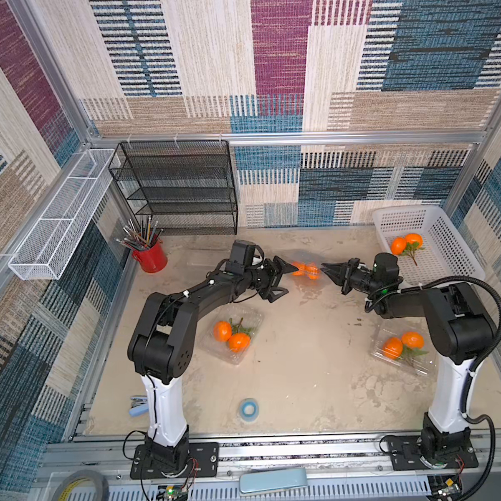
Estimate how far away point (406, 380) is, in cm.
86.4
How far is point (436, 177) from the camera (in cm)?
110.1
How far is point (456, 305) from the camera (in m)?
0.617
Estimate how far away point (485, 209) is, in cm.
100.4
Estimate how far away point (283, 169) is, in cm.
107.5
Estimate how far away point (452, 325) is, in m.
0.555
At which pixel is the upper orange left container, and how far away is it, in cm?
(222, 328), 89.9 cm
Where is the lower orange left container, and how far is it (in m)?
(238, 342), 0.880 m
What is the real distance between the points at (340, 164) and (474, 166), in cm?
43.6
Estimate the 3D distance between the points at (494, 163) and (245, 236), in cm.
84.6
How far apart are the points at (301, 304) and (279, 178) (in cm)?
44.1
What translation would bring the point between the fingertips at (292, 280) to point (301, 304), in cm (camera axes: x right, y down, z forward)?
3.1, 8.3, 8.0
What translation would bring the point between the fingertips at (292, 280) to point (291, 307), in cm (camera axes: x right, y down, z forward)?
0.0, 9.2, 7.9
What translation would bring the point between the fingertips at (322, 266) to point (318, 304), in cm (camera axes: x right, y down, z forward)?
-0.3, 12.4, 6.3
